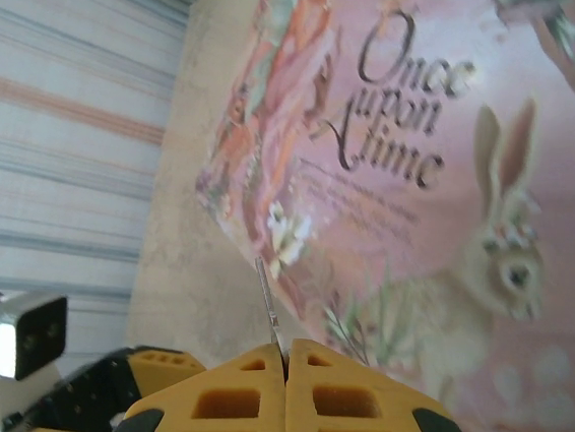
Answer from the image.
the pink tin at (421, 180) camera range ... 0.122 m
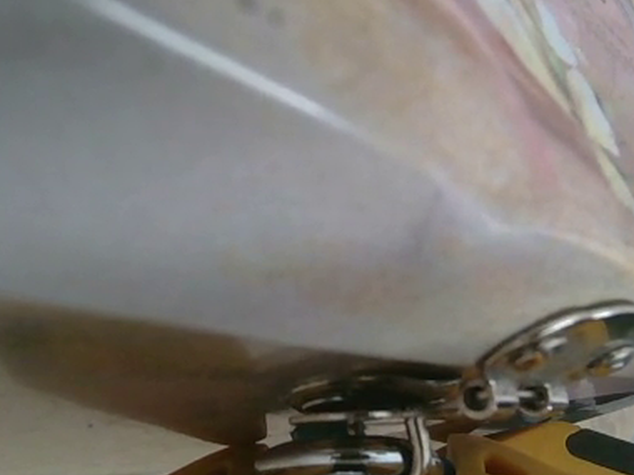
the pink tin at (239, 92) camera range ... 0.038 m
